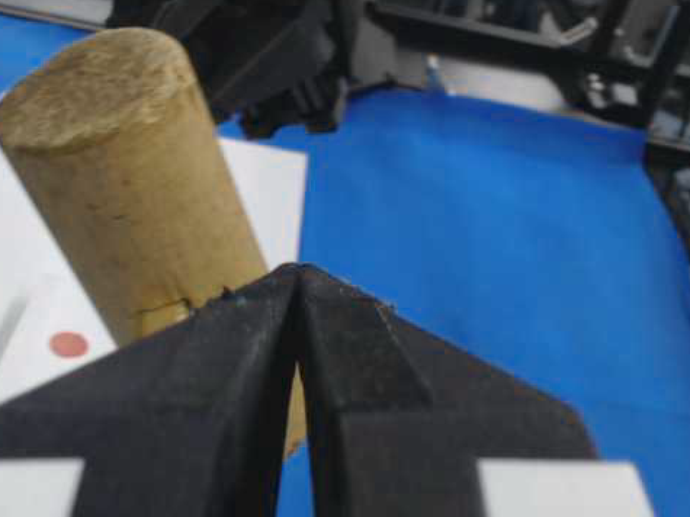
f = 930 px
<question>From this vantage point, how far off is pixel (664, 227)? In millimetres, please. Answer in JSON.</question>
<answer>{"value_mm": 730}</answer>
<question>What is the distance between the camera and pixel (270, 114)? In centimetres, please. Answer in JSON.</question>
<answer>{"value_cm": 38.2}</answer>
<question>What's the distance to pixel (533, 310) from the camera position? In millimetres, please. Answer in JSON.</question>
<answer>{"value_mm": 604}</answer>
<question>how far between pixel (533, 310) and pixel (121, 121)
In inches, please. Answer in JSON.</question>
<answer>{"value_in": 18.4}</answer>
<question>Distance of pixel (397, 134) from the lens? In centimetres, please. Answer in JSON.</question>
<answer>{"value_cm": 74.9}</answer>
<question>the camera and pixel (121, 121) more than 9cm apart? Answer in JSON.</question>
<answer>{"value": true}</answer>
